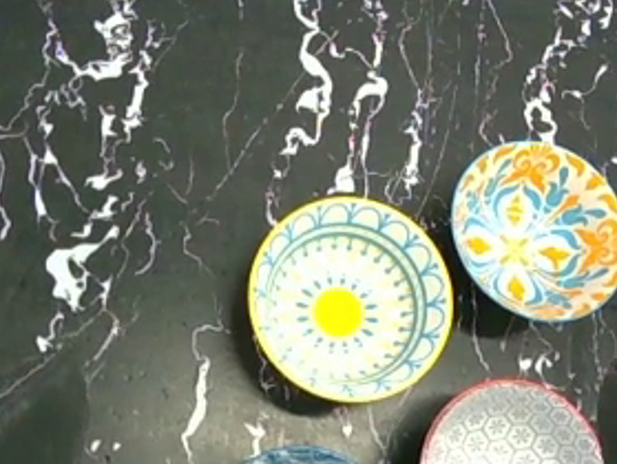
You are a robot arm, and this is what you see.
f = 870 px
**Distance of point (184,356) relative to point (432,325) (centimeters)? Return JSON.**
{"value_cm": 15.1}

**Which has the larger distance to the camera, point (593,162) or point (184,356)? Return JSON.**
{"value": "point (593,162)"}

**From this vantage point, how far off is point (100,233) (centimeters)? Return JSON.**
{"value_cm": 54.3}

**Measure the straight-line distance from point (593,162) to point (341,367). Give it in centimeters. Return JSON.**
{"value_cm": 25.5}

